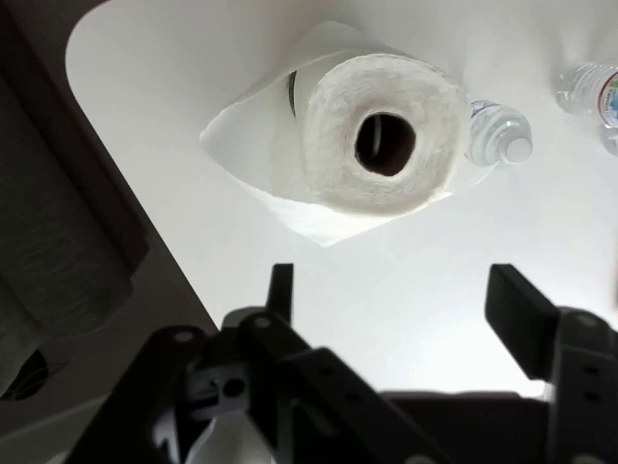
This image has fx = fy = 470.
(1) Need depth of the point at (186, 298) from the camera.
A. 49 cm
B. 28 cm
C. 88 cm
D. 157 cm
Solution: D
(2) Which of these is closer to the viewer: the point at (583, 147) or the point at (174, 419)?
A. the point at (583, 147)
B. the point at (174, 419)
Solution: B
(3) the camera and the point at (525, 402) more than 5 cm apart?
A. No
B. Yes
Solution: B
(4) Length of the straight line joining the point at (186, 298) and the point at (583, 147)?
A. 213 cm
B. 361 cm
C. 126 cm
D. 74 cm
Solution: C
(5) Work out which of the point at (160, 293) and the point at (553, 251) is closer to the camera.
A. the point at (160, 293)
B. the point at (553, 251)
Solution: B
